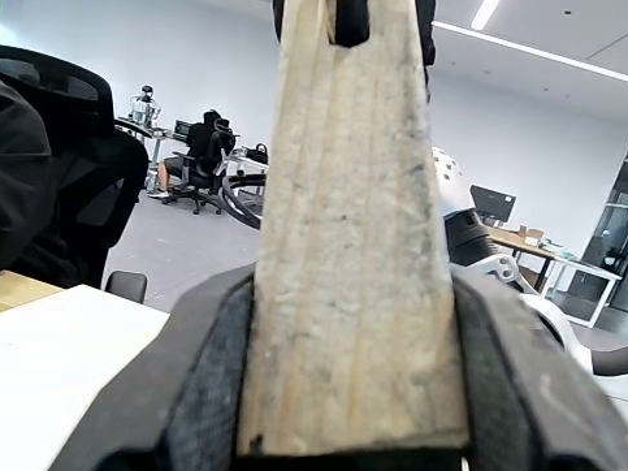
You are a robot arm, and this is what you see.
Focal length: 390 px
Need to know the nearer one: the surface at column 25, row 332 or the surface at column 337, row 449. The surface at column 337, row 449.
So how far away from us is the surface at column 498, row 256 in this picture? ~0.293 m.
Roughly how far is the surface at column 291, row 277 from the surface at column 498, row 256 in the actual scene? ~0.255 m.
How far does the surface at column 51, row 411 lie from the point of view of this shot? ~0.428 m.
Which one is closer to the lens, the surface at column 37, row 77 or the surface at column 291, row 277, in this image? The surface at column 291, row 277.
Please tell me the depth of the surface at column 444, row 267 as seen from the camera. ~0.082 m.
Next, the distance between the surface at column 337, row 449 and the surface at column 444, row 267. ~0.041 m.
